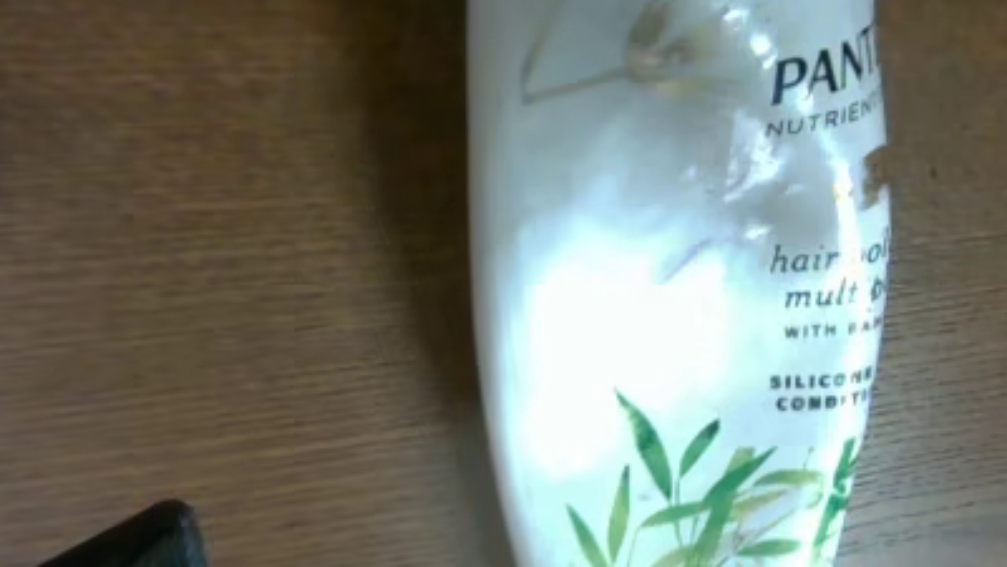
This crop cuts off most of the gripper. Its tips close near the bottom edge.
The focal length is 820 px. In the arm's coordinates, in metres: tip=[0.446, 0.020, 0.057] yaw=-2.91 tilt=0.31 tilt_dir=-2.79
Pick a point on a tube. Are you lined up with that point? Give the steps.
Tube: at (680, 202)
Spot straight below the gripper: (553, 422)
Offset right in the image: about 0.017 m
Offset up in the image: about 0.033 m
Image right, in the arm's axes = (cos(yaw), sin(yaw)) = (cos(-2.91), sin(-2.91)) = (-0.973, -0.230)
Image up, in the arm's axes = (-sin(yaw), cos(yaw)) = (0.230, -0.973)
Move = offset right * image right + offset up * image up = 0.017 * (-0.973, -0.230) + 0.033 * (0.230, -0.973) = (-0.009, -0.036) m
Goal = tip + move = (0.446, 0.020) + (-0.009, -0.036) = (0.437, -0.016) m
Distance to move = sqrt((-0.009)^2 + (-0.036)^2) = 0.037 m
Lined up (within 0.02 m)? 0.037 >= 0.02, so no
